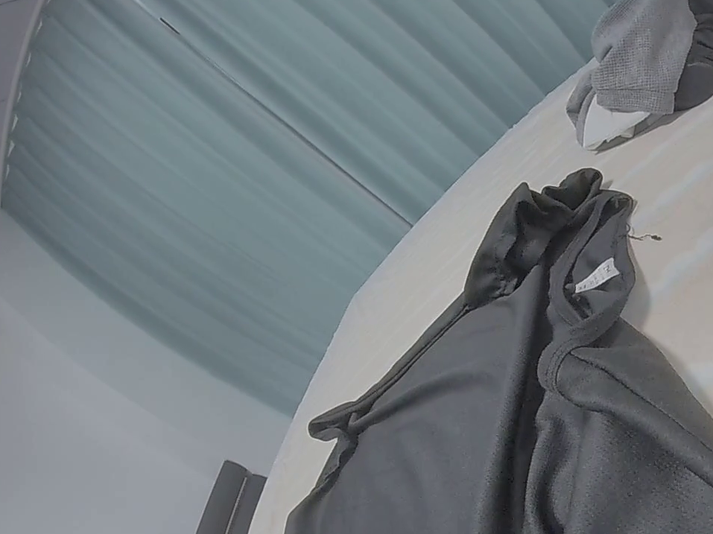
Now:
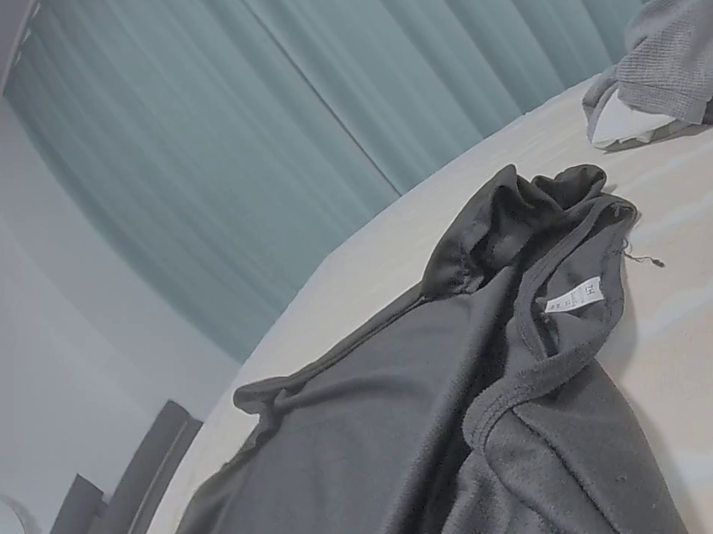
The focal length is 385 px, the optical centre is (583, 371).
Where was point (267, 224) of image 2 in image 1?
[289, 277]
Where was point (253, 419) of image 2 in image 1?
[330, 445]
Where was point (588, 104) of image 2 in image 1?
[572, 111]
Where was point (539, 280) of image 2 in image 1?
[564, 271]
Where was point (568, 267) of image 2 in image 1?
[586, 256]
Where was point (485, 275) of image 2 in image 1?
[518, 277]
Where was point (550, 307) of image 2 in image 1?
[579, 289]
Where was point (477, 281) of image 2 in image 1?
[512, 283]
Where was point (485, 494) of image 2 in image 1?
[558, 427]
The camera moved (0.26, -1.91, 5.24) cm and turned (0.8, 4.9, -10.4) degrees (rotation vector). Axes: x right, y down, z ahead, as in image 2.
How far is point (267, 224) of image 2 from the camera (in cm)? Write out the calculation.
Same point in image 1: (289, 277)
Lens distortion: too large to triangulate
Depth by eye ≈ 141.7 cm
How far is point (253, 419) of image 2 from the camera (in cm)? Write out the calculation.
Same point in image 1: (330, 445)
Lens distortion: too large to triangulate
Depth by eye ≈ 42.5 cm
